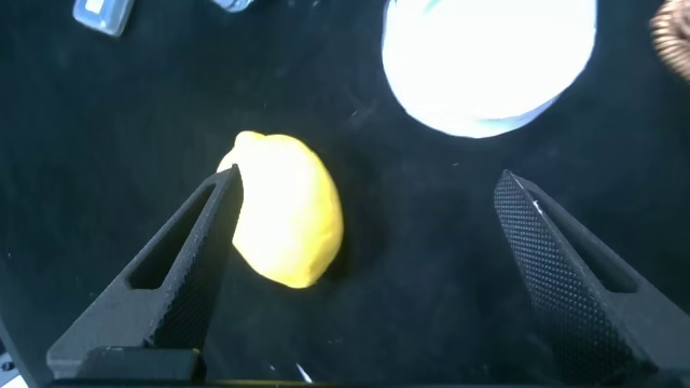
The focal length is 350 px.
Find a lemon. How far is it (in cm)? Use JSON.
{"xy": [287, 224], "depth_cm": 16.3}
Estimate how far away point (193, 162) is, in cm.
24.3
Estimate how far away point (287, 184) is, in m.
0.164
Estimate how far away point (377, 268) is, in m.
0.207
